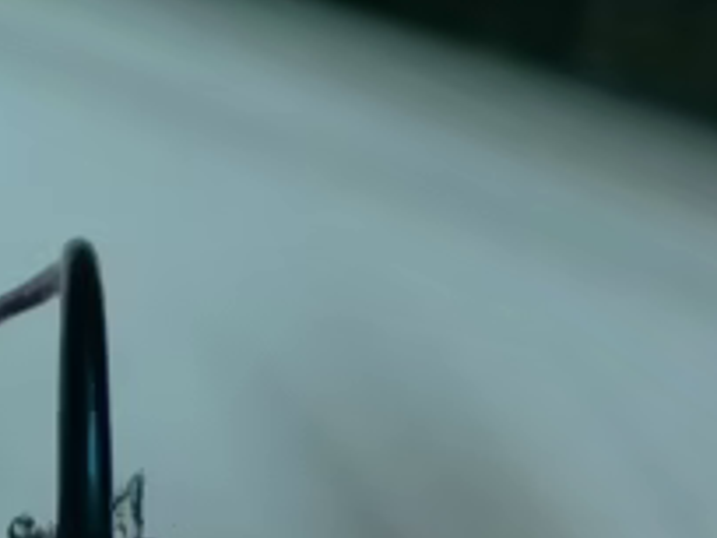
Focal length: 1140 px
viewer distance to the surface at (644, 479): 17.4 inches
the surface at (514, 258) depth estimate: 15.7 inches
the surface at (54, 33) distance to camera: 15.0 inches
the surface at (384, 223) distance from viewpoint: 15.7 inches
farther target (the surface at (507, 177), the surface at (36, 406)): The surface at (36, 406)
